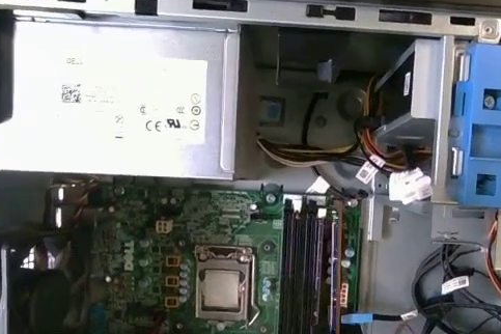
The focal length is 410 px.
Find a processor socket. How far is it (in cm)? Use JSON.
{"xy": [225, 267], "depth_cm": 36.1}
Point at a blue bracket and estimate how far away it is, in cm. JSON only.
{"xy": [497, 121], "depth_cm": 20.7}
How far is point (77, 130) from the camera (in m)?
0.213
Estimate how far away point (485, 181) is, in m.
0.215
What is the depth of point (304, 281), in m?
0.361
